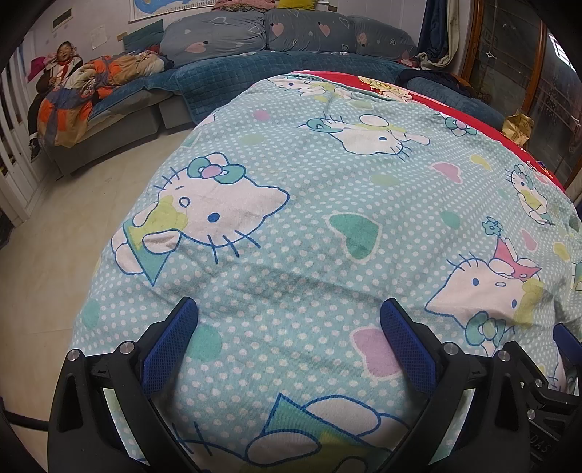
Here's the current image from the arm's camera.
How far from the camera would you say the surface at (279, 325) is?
Its depth is about 3.8 in.

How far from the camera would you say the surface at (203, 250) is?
Its depth is about 4.4 in.

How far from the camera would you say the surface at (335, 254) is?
Its depth is about 4.5 in.

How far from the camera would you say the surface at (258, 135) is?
Its depth is about 6.7 in.

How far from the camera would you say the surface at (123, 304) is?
Its depth is about 3.7 in.

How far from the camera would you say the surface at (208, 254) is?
Its depth is about 4.4 in.

